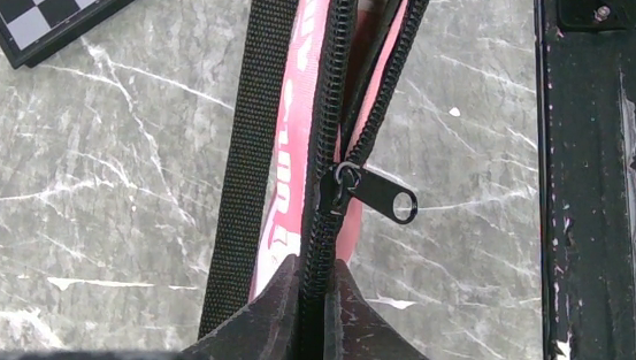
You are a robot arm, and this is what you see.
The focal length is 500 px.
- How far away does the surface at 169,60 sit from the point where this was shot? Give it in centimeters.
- That's 50.5 cm.
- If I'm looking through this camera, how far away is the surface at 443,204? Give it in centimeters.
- It's 42.4 cm away.
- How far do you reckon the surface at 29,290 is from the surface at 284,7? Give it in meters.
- roughly 0.404 m
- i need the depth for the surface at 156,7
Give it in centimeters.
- Maybe 52.6 cm.
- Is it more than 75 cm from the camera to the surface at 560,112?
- No.
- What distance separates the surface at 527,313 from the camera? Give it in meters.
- About 0.388 m.
